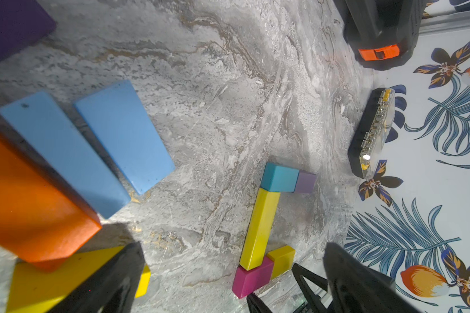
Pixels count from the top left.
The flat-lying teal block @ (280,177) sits 14.7 cm from the gripper's fingertips.
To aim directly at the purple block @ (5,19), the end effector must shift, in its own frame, up.
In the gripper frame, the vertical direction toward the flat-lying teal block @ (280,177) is down.
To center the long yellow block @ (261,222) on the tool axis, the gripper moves 3.2 cm to the right and 8.5 cm down.
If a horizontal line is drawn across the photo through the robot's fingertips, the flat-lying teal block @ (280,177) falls above it.
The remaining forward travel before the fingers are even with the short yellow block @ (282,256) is 11.8 cm.
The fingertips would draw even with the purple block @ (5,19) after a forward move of 2.2 cm.
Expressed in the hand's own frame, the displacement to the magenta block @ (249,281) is 2.0 cm to the right, 14.8 cm down and 7.4 cm forward.
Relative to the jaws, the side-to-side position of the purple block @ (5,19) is 8.6 cm to the left.
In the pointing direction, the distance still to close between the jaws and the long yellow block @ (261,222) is 9.8 cm.
